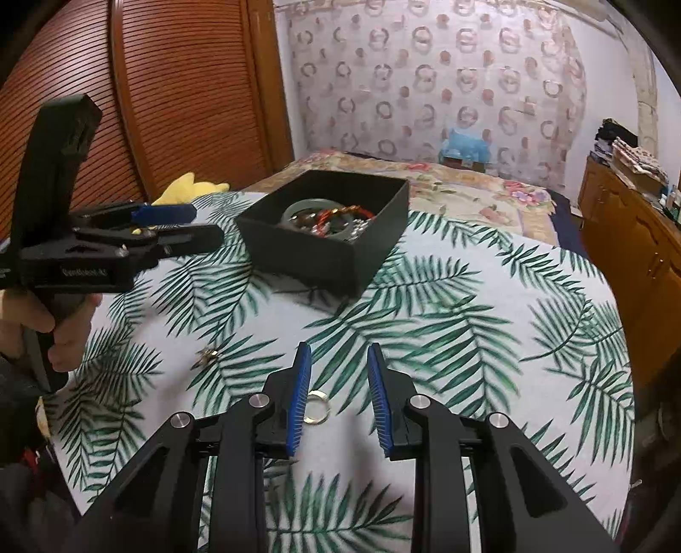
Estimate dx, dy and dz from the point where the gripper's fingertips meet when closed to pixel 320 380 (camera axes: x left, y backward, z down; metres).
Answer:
(0.013, -0.036, 0.025)

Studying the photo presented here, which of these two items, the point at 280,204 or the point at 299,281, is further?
the point at 280,204

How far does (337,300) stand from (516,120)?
1991 mm

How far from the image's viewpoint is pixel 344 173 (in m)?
0.278

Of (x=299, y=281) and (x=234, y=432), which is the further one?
(x=299, y=281)

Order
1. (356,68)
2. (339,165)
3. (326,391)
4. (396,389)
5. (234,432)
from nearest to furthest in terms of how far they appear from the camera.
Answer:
(234,432)
(396,389)
(326,391)
(339,165)
(356,68)

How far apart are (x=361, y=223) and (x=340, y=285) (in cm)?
8.2

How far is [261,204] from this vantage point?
24.9 cm

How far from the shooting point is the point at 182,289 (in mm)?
251

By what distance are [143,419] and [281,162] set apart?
149.3 centimetres

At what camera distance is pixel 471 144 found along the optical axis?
151.1cm

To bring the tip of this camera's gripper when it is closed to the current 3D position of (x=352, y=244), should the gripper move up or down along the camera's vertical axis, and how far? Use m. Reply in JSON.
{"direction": "up", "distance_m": 0.065}

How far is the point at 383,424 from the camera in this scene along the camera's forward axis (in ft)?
0.248

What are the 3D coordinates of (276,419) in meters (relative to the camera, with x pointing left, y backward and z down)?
(0.019, -0.070, 0.040)

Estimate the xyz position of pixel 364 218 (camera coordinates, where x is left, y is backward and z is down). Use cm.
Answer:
(-2.6, -26.2, -7.0)

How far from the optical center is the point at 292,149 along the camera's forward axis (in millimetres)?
2189

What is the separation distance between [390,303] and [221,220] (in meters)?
0.286

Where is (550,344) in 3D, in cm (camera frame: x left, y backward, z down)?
(-16.6, -15.3, 4.5)

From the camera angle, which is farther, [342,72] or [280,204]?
[342,72]

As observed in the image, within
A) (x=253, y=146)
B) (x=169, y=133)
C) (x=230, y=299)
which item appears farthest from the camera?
(x=253, y=146)

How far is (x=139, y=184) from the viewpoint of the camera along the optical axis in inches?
28.64

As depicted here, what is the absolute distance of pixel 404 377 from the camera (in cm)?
9.6

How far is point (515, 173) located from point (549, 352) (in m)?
1.954

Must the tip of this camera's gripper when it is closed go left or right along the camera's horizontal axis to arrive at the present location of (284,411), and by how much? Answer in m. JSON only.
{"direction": "left", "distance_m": 0.018}

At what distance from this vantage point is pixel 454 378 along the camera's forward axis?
0.501ft

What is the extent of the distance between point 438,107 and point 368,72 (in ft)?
1.935

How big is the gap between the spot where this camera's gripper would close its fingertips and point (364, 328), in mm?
66
